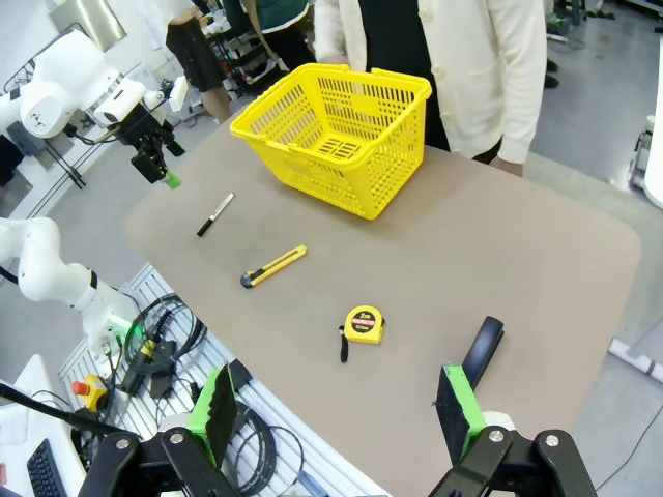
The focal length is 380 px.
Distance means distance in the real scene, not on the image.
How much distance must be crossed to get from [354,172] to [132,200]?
281.6cm

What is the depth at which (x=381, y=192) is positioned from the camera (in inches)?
26.65

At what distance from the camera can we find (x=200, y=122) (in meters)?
3.19

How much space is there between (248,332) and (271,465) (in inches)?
10.57

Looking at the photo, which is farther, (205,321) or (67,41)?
(205,321)

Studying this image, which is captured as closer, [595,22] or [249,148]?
[249,148]

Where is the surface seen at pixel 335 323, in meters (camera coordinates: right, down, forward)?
(0.005, 0.111, 0.624)

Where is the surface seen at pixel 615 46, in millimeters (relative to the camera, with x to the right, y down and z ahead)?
(2486, -1852, 2211)

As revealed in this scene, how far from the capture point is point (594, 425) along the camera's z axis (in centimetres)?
103.8

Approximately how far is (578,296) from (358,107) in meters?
0.58

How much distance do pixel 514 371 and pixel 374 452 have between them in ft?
0.77

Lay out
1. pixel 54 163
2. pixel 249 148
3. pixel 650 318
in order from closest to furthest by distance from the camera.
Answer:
1. pixel 249 148
2. pixel 650 318
3. pixel 54 163

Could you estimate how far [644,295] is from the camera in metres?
1.21

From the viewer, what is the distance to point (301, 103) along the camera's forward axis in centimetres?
83.2

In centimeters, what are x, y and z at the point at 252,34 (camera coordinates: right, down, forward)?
(-63.5, -177.6, 258.8)

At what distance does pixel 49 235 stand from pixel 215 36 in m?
2.79

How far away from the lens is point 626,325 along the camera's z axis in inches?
46.67

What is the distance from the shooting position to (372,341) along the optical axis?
0.57 metres

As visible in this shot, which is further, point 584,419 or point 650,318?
point 650,318

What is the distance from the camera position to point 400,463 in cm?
46.5

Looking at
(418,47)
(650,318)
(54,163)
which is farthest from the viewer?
(54,163)

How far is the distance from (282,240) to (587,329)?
593mm

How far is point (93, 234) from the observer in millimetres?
2729
